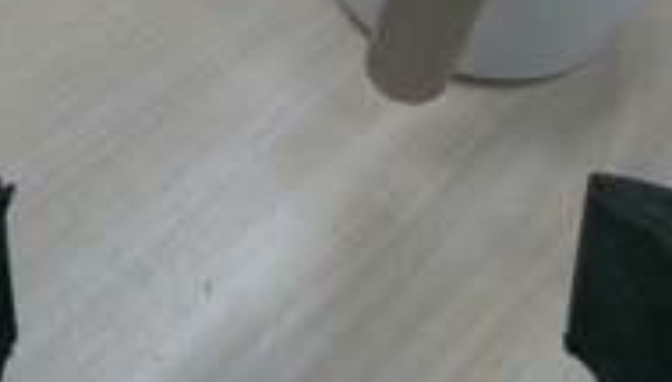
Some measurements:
The surface at [394, 40] appears at a camera distance of 14.6 centimeters.
The direct distance between the surface at [489, 114] and the surface at [426, 139] works out to 1.9 centimeters.
The camera's distance to the surface at [489, 114] comes out to 19.1 centimeters.
The distance between the lens and the surface at [532, 267] is 16.7 centimeters.
The distance between the lens and the surface at [150, 231] is 15.3 centimeters.
From the lens, the surface at [305, 72] is about 18.7 centimeters away.
The camera's distance to the surface at [426, 139] comes out to 18.2 centimeters.
